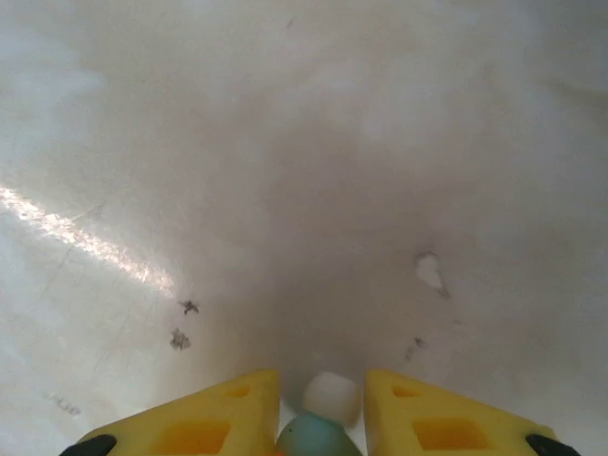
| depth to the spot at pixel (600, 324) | 9.5 cm |
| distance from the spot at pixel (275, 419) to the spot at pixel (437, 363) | 3.8 cm |
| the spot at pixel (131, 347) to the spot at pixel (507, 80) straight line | 9.4 cm |
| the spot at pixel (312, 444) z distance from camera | 8.4 cm |
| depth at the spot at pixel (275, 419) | 8.6 cm |
